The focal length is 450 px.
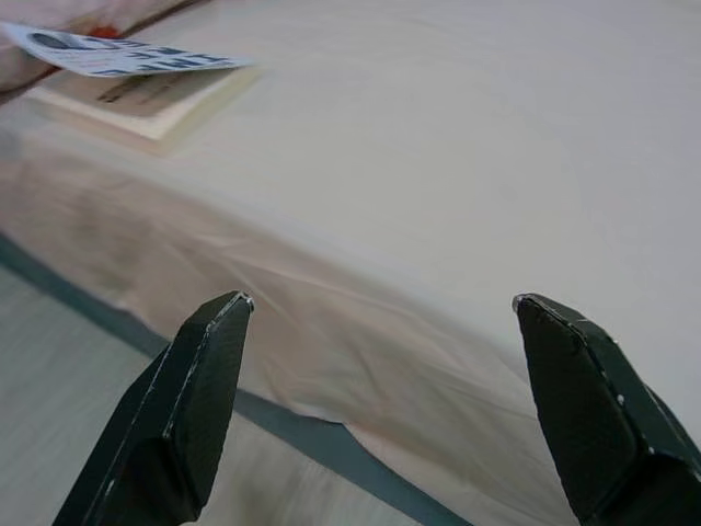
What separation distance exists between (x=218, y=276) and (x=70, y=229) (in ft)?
0.663

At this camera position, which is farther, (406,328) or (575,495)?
(406,328)

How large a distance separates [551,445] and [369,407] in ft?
0.885

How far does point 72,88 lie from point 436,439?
0.463 meters

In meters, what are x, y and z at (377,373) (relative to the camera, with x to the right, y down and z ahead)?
(0.016, 0.079, 0.315)

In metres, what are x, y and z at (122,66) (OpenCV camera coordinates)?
(-0.213, -0.178, 0.411)

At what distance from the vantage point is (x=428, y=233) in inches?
12.68

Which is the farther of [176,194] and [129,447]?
[176,194]

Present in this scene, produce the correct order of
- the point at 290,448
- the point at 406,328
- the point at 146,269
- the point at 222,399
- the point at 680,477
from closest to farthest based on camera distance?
1. the point at 680,477
2. the point at 222,399
3. the point at 406,328
4. the point at 146,269
5. the point at 290,448

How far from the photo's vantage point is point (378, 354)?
0.305 m

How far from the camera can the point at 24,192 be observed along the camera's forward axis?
1.493ft

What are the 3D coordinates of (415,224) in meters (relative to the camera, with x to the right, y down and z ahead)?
(0.045, -0.026, 0.328)

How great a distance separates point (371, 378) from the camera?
12.66 inches

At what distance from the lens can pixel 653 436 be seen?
6.4 centimetres

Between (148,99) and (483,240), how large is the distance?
328 mm

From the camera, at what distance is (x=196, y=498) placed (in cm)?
7.4

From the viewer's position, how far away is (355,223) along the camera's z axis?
326 mm

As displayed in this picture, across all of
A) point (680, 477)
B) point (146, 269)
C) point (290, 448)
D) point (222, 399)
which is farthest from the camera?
point (290, 448)

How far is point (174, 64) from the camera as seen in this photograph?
1.424 feet

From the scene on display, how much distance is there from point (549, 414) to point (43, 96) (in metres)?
0.524

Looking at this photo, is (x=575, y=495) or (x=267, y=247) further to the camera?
(x=267, y=247)

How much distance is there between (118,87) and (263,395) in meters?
0.334

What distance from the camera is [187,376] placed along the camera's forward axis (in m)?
0.073
